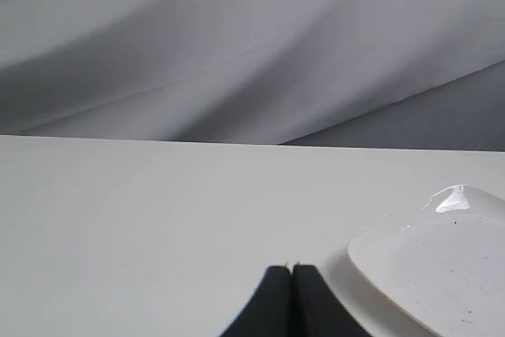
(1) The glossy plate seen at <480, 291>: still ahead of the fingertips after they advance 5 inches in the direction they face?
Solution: yes
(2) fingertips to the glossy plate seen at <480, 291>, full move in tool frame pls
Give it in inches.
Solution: 5.8 right / 4.7 down / 7.9 forward
